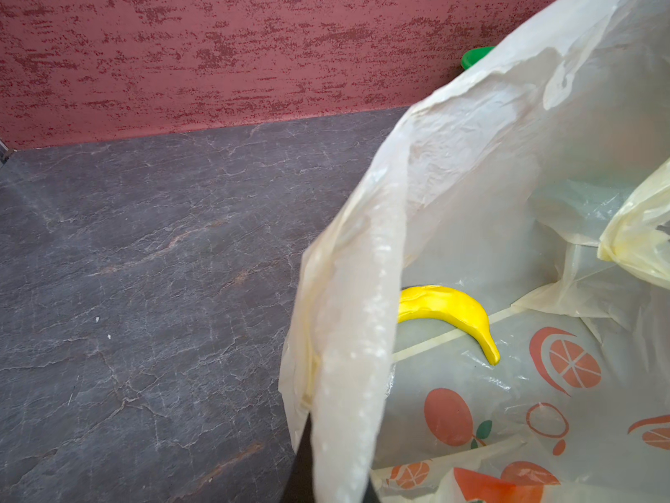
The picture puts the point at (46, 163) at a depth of 18.6 inches.
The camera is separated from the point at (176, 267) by 13.7 inches.
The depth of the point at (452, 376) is 11.0 inches.
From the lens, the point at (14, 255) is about 14.0 inches away.
